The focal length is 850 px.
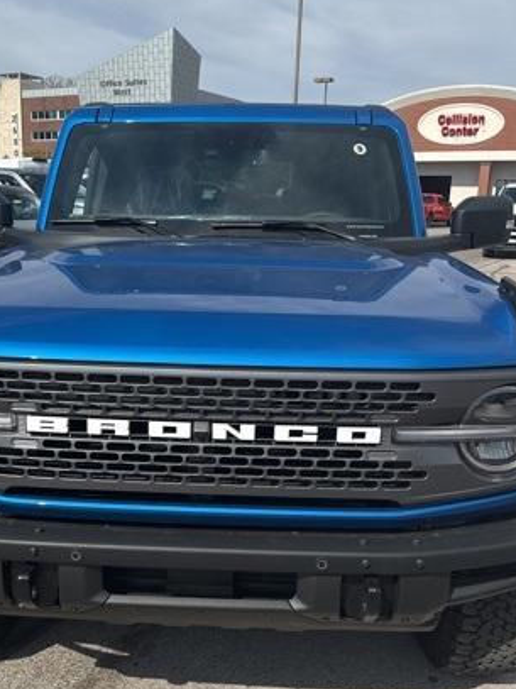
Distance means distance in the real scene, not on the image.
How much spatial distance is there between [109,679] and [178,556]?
1.06 metres

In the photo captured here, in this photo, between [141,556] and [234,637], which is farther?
[234,637]

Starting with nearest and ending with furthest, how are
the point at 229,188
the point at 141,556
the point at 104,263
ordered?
1. the point at 141,556
2. the point at 104,263
3. the point at 229,188

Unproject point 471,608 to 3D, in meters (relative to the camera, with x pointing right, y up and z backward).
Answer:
(0.69, -0.86, -2.74)

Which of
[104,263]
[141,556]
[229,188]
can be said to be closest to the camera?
[141,556]

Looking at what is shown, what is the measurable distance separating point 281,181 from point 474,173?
5455cm

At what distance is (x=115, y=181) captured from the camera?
392cm

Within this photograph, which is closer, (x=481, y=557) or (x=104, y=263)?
(x=481, y=557)

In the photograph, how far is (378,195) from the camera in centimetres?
391

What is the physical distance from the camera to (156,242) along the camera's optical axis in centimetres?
335

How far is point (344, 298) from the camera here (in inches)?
99.5

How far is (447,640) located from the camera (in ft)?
9.47

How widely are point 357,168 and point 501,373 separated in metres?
1.88

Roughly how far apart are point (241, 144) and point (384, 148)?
667 mm

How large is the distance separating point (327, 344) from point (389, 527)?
54 centimetres

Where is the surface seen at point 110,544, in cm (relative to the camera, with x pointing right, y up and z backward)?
(-39, -53, -221)

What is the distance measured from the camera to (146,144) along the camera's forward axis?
3.97 meters

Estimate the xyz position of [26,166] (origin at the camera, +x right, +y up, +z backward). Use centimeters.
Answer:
(-734, 561, -2692)

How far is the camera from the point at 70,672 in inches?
118

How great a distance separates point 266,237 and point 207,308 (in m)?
1.22

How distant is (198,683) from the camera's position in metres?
2.96

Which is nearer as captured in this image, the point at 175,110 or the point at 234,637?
the point at 234,637

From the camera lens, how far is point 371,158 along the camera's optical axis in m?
3.99
